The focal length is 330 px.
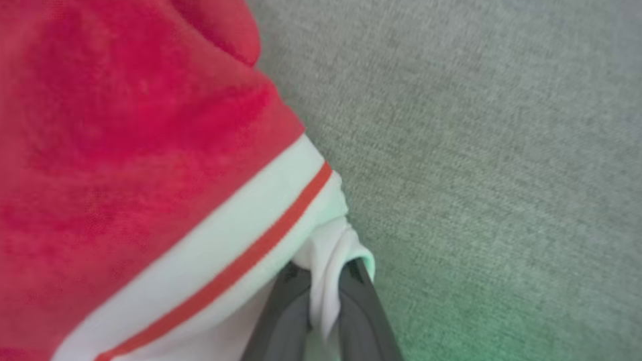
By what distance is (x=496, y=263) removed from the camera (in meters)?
0.094

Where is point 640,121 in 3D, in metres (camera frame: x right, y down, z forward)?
(0.108, -0.020, 0.108)

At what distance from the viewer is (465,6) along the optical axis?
114 millimetres

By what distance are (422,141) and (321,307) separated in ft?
0.188

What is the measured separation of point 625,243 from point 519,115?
5.0 centimetres

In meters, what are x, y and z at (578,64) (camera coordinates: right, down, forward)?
(0.089, -0.040, 0.111)

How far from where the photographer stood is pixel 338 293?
0.071 metres

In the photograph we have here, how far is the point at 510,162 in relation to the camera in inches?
3.97

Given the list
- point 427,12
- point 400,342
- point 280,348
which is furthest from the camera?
point 427,12

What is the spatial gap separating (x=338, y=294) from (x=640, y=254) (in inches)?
3.79

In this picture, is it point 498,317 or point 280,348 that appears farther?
point 498,317

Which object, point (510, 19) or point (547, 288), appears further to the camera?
point (510, 19)

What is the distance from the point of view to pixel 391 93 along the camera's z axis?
103mm

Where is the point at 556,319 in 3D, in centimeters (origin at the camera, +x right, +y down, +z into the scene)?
(6.5, 3.9, 9.2)

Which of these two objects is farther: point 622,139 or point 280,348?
point 622,139

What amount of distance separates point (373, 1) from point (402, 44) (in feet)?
0.063

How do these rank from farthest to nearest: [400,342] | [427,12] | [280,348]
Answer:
[427,12], [400,342], [280,348]

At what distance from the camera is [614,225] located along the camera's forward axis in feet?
0.324

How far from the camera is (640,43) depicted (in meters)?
0.116

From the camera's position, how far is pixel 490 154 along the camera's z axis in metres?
0.101

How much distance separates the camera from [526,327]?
9.1 centimetres

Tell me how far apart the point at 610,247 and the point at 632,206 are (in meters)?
0.016
